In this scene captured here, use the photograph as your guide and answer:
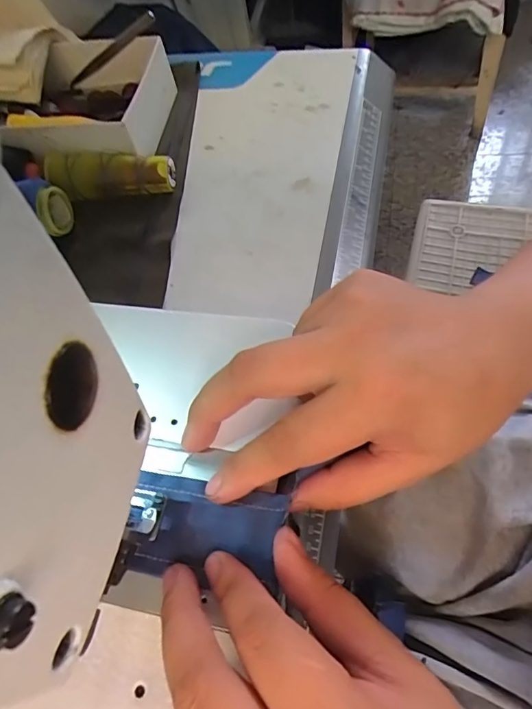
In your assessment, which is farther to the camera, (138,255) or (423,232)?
(423,232)

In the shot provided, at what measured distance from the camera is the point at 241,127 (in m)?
0.457

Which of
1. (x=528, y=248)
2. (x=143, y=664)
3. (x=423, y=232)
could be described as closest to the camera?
(x=143, y=664)

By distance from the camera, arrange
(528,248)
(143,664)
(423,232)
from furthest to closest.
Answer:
(423,232)
(528,248)
(143,664)

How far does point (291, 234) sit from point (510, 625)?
0.365 meters

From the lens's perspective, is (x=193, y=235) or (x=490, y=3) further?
(x=490, y=3)

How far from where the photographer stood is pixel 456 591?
0.405m

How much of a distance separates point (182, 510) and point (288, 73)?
0.470 metres

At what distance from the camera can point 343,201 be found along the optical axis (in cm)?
40.8

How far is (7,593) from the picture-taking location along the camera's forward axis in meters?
0.075

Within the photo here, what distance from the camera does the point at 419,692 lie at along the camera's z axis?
14.0cm

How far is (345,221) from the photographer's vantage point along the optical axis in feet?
1.322

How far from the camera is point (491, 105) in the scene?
146.1 centimetres

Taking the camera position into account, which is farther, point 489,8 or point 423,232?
point 489,8

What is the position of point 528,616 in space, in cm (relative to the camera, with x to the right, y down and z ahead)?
(20.8, 20.8, 37.3)

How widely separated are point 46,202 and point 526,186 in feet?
4.669

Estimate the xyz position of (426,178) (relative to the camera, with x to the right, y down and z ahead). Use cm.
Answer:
(47.7, -52.4, 139.9)

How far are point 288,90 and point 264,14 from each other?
1.200 metres

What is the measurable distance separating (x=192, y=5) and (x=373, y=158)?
868mm

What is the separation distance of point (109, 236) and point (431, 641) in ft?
1.451

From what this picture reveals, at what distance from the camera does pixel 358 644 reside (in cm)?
15.1

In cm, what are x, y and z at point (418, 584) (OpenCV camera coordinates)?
(14.2, 21.3, 43.6)

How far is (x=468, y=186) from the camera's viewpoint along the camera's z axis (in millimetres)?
1382
